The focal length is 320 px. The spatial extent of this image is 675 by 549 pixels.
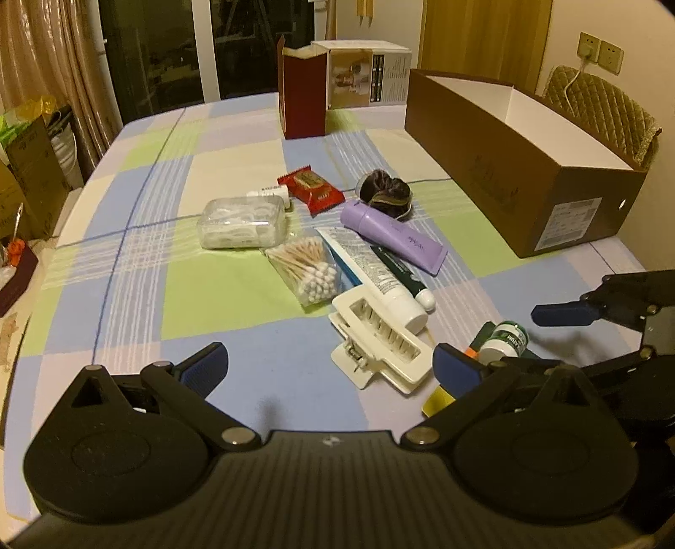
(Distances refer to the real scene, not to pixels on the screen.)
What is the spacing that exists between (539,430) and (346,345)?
16.5cm

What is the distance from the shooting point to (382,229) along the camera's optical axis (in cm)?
30.0

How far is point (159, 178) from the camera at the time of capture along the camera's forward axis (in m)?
0.411

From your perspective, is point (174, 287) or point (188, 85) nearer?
point (174, 287)

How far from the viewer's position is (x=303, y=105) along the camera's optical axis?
44.1cm

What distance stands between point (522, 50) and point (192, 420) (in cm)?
116.5

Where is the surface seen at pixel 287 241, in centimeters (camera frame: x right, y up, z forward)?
(-4.3, 2.7, 31.4)

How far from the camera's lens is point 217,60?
135.8 centimetres

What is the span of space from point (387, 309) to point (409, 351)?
0.123 feet

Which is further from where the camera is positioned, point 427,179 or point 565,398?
point 427,179

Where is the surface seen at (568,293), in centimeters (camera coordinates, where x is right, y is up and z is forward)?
(25.6, -2.7, 26.6)

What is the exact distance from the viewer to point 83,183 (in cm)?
117.9

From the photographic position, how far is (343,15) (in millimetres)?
1045

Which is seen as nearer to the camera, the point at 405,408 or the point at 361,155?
the point at 405,408

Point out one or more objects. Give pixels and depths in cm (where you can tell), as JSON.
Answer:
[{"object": "purple tube", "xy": [392, 232], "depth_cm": 29.8}, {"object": "white tube", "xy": [371, 270], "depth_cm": 25.5}, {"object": "padded chair", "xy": [599, 110]}, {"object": "clear box", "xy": [242, 222]}, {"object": "dark scrunchie", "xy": [386, 192], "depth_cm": 32.4}, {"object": "open brown box", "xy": [519, 156], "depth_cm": 26.6}]

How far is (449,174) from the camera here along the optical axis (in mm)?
414

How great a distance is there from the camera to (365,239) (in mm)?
316

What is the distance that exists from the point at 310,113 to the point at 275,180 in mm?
146
